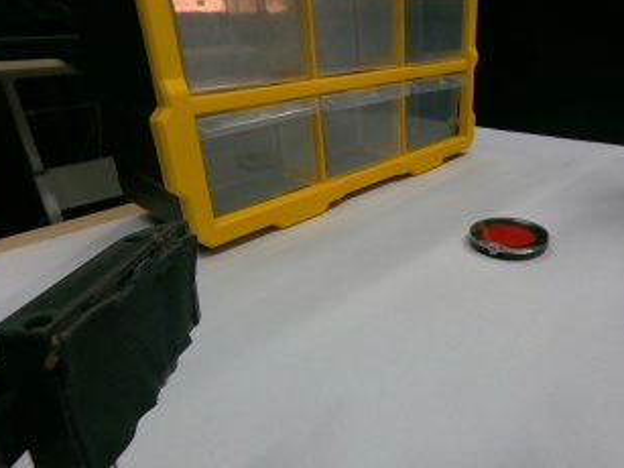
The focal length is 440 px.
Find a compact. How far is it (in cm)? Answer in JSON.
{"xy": [505, 239], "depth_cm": 34.2}
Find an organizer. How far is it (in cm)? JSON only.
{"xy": [314, 70], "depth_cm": 38.4}
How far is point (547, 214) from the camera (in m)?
0.401
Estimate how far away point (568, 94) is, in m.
0.770
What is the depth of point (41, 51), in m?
1.084
